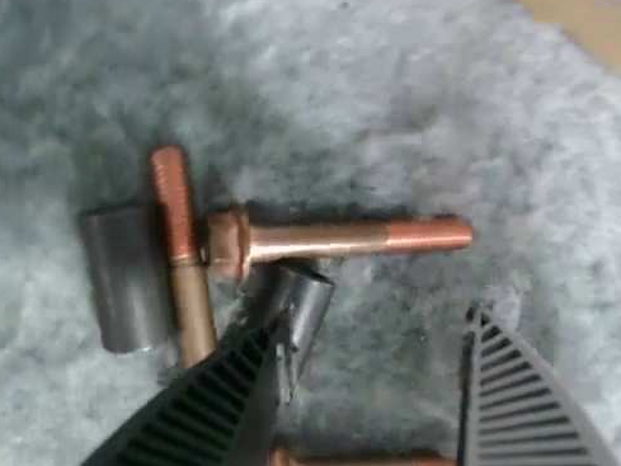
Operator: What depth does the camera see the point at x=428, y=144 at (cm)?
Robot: About 16.0 cm.
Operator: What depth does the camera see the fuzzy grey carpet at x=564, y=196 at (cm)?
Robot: About 17.4 cm.
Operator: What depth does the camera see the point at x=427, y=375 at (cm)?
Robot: About 16.8 cm.
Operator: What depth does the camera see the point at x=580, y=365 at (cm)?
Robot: About 18.0 cm.
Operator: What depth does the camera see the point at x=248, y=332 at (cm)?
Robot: About 12.5 cm.
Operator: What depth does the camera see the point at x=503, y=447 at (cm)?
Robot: About 8.5 cm.
